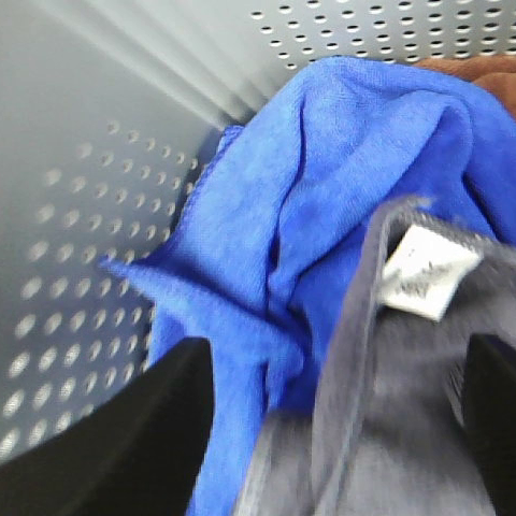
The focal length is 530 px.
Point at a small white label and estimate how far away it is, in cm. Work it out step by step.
Location: (425, 275)
Edge pixels: (412, 313), (443, 236)
Apparent size = √((443 − 412)² + (313 − 236)²) = 83 px
Physical size ≈ 2.7 cm
Distance from the camera = focal length × physical size ÷ apparent size = 530 × 2.7 ÷ 83 = 17.2 cm
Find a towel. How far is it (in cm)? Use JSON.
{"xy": [425, 387], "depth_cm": 16.5}
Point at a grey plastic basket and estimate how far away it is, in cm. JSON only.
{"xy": [91, 162], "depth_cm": 16.3}
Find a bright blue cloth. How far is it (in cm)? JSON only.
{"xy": [349, 183], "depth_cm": 19.4}
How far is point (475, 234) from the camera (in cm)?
17.7
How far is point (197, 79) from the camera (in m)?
0.204
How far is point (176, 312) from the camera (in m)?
0.182
